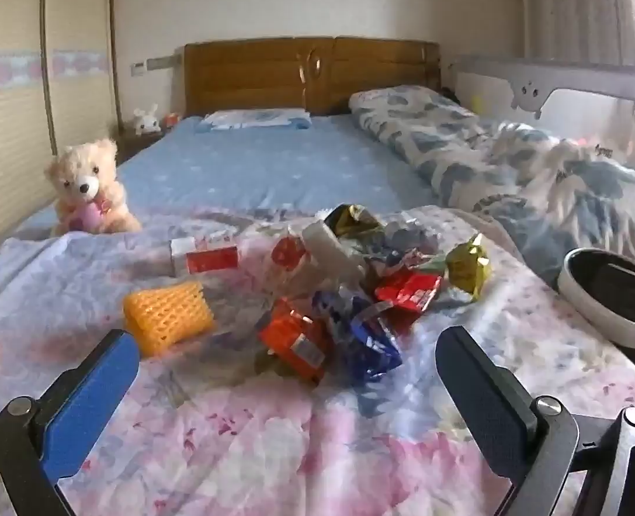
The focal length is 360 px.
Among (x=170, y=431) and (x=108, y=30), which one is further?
(x=108, y=30)

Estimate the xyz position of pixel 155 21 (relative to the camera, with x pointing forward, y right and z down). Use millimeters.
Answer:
(1965, -1131, -1673)

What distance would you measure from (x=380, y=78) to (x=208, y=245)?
7.200 feet

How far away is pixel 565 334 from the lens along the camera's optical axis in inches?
12.16

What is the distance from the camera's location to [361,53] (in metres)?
2.129

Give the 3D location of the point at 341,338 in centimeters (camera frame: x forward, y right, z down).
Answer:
(28.8, 2.0, 6.5)

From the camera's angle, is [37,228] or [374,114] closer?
[37,228]

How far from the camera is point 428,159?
1.032m

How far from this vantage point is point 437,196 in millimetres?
936

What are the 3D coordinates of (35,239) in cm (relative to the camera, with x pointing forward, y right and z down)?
(59.5, -59.6, -2.7)

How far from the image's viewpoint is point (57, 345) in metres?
0.298

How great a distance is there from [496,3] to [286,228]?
272.6cm

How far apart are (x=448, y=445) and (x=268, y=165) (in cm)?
112.3

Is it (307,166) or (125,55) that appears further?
(125,55)

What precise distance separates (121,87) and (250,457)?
276.5cm

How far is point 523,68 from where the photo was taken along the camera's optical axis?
1320 mm

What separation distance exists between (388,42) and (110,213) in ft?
7.336

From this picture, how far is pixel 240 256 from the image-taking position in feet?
1.563

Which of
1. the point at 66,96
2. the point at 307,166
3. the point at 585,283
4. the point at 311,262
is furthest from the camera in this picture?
the point at 66,96

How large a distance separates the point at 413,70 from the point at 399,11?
449 millimetres

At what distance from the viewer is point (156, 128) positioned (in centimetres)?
208.5

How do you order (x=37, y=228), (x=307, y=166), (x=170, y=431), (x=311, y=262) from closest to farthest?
(x=170, y=431), (x=311, y=262), (x=37, y=228), (x=307, y=166)

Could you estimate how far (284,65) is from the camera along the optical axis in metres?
2.138
